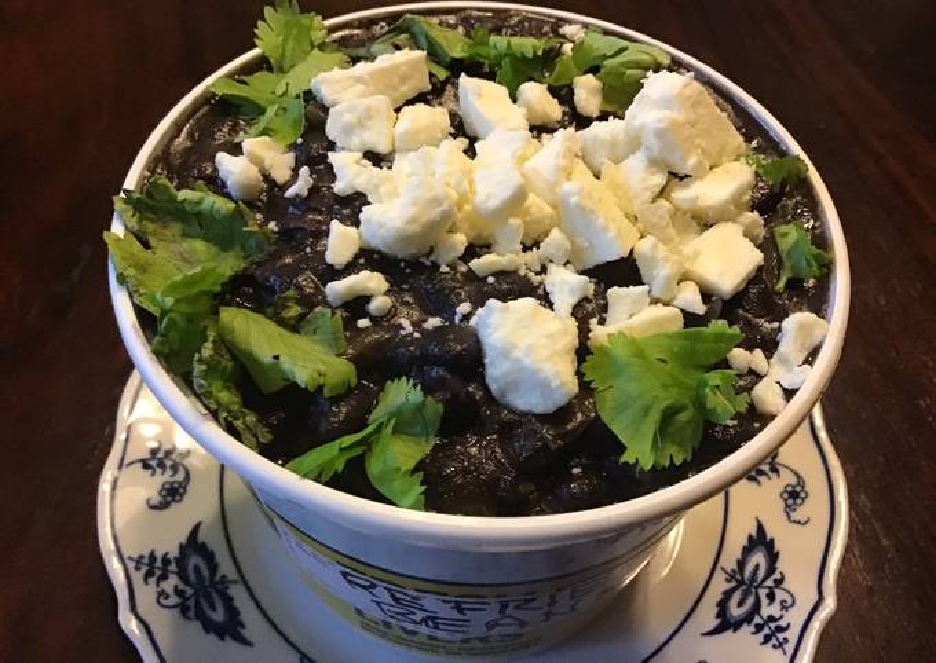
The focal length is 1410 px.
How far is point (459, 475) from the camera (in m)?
0.201
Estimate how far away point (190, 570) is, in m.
0.267
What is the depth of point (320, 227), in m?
0.222
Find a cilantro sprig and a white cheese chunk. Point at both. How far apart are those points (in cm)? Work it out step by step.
Cilantro sprig: at (181, 259), depth: about 21.9 cm
White cheese chunk: at (680, 125), depth: about 22.6 cm
Difference across the image: about 8.2 cm
Depth difference = 22.6 - 21.9 = 0.7 cm
Straight-line distance = sqrt(difference across the image^2 + depth difference^2) = sqrt(8.2^2 + 0.7^2) = 8.2 cm
